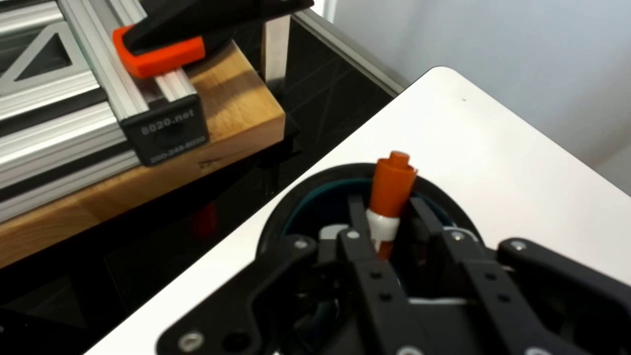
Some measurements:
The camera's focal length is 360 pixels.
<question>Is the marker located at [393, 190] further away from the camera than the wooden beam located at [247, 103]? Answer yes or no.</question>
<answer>no</answer>
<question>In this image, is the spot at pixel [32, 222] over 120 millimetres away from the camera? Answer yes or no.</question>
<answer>yes</answer>
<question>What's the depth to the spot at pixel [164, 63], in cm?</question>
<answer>approximately 17.4 centimetres</answer>
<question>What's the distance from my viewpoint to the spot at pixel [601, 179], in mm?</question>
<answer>approximately 313 millimetres</answer>
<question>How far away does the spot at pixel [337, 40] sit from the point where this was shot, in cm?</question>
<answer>approximately 143.7 centimetres</answer>
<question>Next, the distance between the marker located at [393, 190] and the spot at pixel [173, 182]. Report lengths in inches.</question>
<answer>approximately 5.1 inches</answer>
